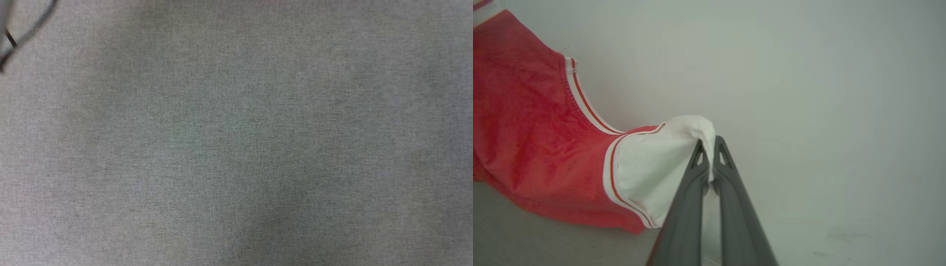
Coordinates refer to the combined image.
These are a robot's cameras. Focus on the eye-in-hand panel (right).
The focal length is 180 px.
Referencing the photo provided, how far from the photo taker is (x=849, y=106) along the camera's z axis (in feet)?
0.85

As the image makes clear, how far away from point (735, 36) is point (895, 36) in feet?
0.65

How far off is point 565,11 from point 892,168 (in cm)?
58.1

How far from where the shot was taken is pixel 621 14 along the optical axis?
0.851ft

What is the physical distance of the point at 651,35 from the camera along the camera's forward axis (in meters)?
0.27

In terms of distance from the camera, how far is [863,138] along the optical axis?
0.27 m

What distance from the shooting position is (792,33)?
0.767 feet

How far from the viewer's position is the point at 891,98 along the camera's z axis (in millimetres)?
241

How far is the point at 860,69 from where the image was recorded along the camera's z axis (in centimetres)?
23.6

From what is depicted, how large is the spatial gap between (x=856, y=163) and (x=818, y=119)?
0.328ft

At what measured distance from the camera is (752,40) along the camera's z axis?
0.808ft

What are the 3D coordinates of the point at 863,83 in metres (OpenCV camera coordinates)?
(0.213, -0.065, 0.243)

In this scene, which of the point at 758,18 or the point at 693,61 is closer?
the point at 758,18

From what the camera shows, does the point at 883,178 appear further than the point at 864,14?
Yes

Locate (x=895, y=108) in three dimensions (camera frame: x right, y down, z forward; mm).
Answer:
(266, -32, 245)

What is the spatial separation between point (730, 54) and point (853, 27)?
0.16m

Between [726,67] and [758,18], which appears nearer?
[758,18]
